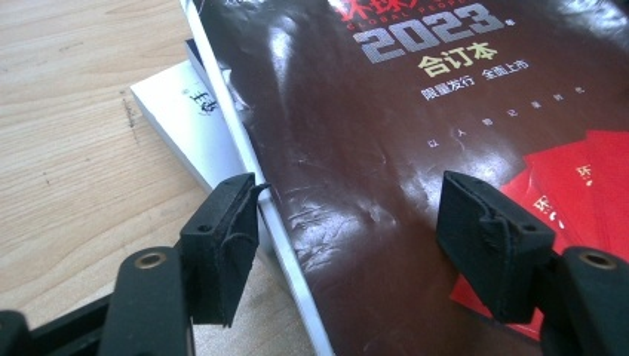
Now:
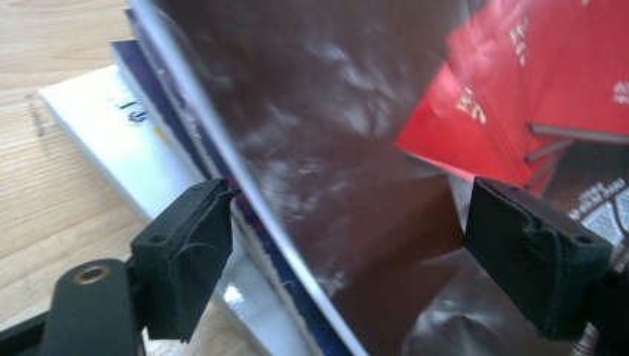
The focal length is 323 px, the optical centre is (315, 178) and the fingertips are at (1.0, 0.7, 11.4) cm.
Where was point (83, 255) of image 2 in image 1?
[167, 231]
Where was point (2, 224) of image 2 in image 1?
[105, 202]
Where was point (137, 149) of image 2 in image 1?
[207, 136]
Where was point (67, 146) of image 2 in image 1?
[152, 134]
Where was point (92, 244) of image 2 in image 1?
[173, 221]
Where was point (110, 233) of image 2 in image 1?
[187, 212]
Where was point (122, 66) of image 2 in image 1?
[193, 61]
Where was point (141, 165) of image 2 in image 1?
[211, 150]
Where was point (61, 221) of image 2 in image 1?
[149, 201]
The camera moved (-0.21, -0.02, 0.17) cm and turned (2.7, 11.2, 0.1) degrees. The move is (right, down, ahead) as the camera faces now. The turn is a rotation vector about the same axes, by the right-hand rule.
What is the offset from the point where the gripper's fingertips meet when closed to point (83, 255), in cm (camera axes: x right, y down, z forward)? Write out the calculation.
Match in image 1: (167, 231)
Lens distortion: small
Without the rotation = (167, 231) rotated by (-2.7, -11.2, -0.1) degrees = (80, 255)
Parallax in x = 80 − 83 = -3 px, too small to triangulate
Estimated depth ≈ 12.4 cm
Right of the camera = (x − centre x) × depth ÷ focal length = (83 − 315) × 12.4 ÷ 323 = -8.9 cm
Down from the camera = (y − centre y) × depth ÷ focal length = (255 − 178) × 12.4 ÷ 323 = 3.0 cm
From the fingertips = (right, down, depth) − fingertips = (-8.9, 3.0, 12.4) − (1.0, 0.7, 11.4) = (-9.9, 2.3, 1.0) cm
Between the fingers? no
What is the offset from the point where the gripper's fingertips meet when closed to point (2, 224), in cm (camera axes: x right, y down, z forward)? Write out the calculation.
Match in image 1: (105, 202)
Lens distortion: small
Without the rotation = (105, 202) rotated by (-2.7, -11.2, -0.1) degrees = (-1, 223)
Parallax in x = -1 − 2 = -3 px, too small to triangulate
Estimated depth ≈ 12.4 cm
Right of the camera = (x − centre x) × depth ÷ focal length = (2 − 315) × 12.4 ÷ 323 = -12.0 cm
Down from the camera = (y − centre y) × depth ÷ focal length = (224 − 178) × 12.4 ÷ 323 = 1.8 cm
From the fingertips = (right, down, depth) − fingertips = (-12.0, 1.8, 12.4) − (1.0, 0.7, 11.4) = (-13.0, 1.1, 1.0) cm
Between the fingers? no
